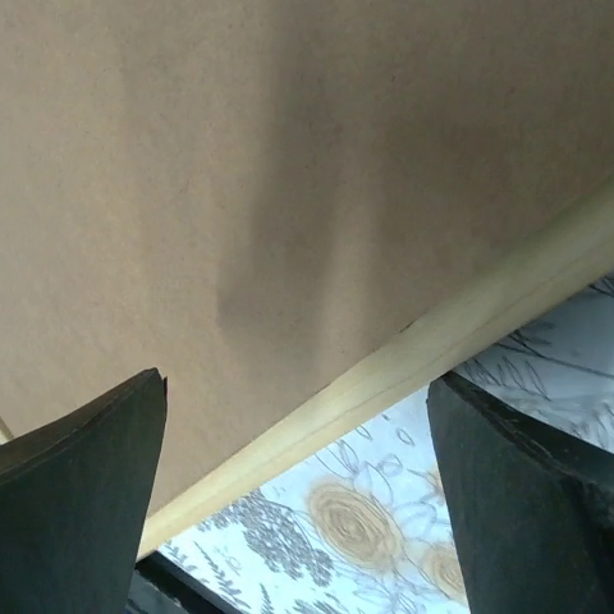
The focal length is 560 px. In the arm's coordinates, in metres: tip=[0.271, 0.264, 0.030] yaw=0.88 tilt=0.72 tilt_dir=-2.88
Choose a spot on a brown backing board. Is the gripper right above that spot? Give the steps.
Brown backing board: at (178, 186)
Spot straight below the gripper: (336, 348)
Error right in the picture: about -0.061 m
Error up in the picture: about 0.039 m
Picture right, in the arm's axes = (cos(yaw), sin(yaw)) = (cos(0.88), sin(0.88)) = (0.637, 0.771)
Picture up, in the arm's axes = (-sin(yaw), cos(yaw)) = (-0.771, 0.637)
Move = error right * picture right + error up * picture up = -0.061 * (0.637, 0.771) + 0.039 * (-0.771, 0.637) = (-0.069, -0.022) m
Target = tip + move = (0.271, 0.264) + (-0.069, -0.022) = (0.202, 0.242) m
Distance to move = sqrt((-0.069)^2 + (-0.022)^2) = 0.072 m
Lined up (within 0.02 m)? 0.072 >= 0.02, so no
